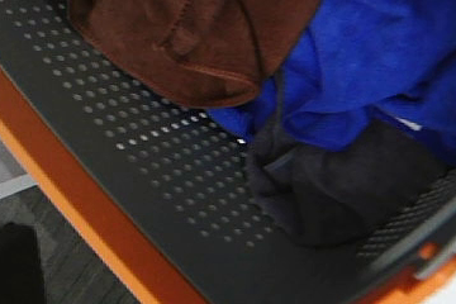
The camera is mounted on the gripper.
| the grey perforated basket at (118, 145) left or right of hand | left |
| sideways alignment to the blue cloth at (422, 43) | 3 inches right |
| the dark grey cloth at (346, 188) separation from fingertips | 10 inches |
